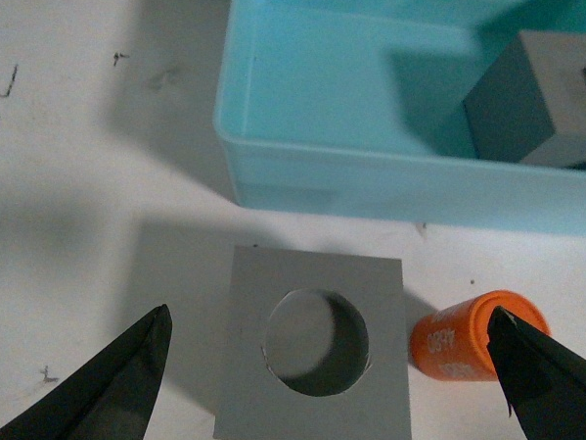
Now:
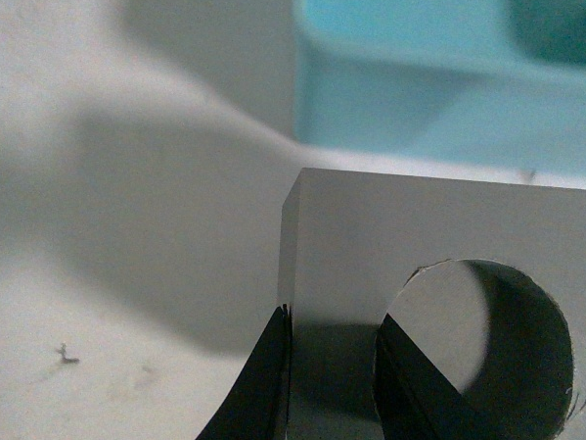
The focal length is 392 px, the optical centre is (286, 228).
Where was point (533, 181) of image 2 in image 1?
[425, 231]
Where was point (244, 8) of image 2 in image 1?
[202, 110]
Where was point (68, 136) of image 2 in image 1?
[64, 206]
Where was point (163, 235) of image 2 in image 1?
[134, 280]
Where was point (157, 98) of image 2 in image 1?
[134, 176]
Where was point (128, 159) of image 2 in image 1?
[110, 222]
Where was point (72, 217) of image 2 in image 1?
[63, 267]
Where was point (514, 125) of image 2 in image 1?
[383, 191]
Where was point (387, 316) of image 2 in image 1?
on the gripper
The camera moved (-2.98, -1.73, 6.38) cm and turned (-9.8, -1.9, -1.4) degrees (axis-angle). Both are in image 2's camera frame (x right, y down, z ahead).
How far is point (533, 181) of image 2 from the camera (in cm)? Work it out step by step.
Match in image 1: (425, 231)
Lens distortion: small
Without the rotation = (425, 231) rotated by (9.8, 1.9, 1.4) degrees = (442, 167)
Disparity in x = 442 - 533 = -91 px
Pixels from centre = 442 - 286 = 156 px
Depth = (focal length × move right - pixels from centre × move ahead) / disparity = (392 × (-2.98) - 156 × 6.38) / (-91) = (-1168.16 - 995.28) / (-91) = -2163.44 / (-91) = 23.8 cm
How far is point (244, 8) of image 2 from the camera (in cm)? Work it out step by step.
Match in image 1: (202, 110)
Lens distortion: small
Without the rotation = (202, 110) rotated by (9.8, 1.9, 1.4) degrees = (214, 31)
Disparity in x = 214 - 244 = -30 px
Pixels from centre = 214 - 286 = -72 px
Depth = (focal length × move right - pixels from centre × move ahead) / disparity = (392 × (-2.98) - (-72) × 6.38) / (-30) = (-1168.16 - (-459.36)) / (-30) = -708.8 / (-30) = 23.6 cm
